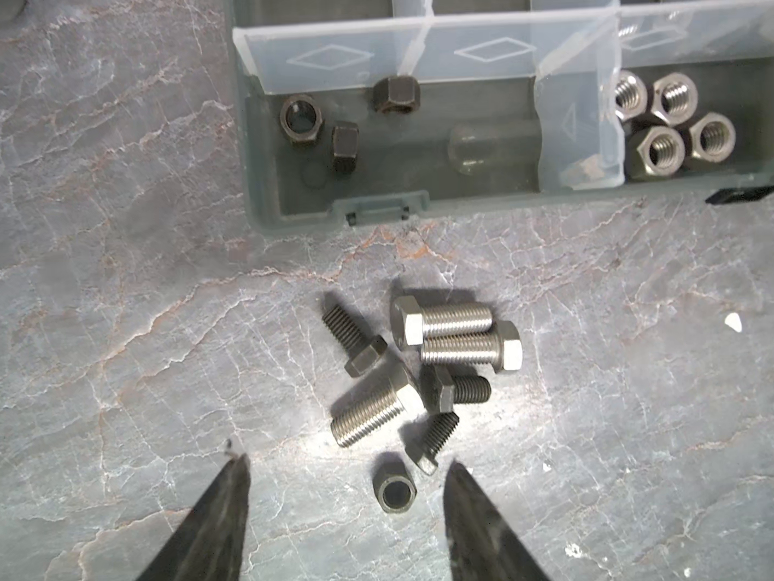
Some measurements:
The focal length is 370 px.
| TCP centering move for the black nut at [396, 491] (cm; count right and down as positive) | (2.8, 9.9) |
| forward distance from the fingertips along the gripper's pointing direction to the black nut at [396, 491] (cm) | 6.3 |
